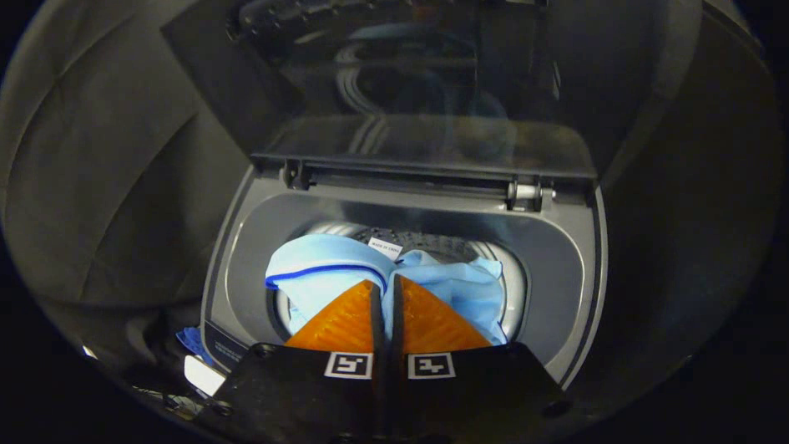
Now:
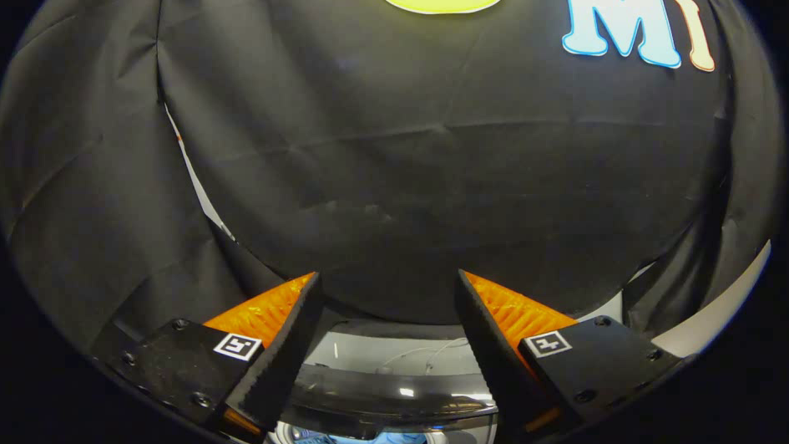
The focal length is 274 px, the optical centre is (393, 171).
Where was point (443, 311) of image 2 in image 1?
hidden
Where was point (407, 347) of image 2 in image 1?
hidden
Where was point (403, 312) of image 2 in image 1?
hidden
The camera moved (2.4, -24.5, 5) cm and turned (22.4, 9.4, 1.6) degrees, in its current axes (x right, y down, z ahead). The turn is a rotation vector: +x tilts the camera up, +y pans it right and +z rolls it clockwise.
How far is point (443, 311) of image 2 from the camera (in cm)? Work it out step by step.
Same point in image 1: hidden, so can't triangulate
Depth by eye ≈ 73.6 cm
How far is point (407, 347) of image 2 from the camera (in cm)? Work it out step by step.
Same point in image 1: hidden, so can't triangulate
Depth by eye ≈ 66.8 cm
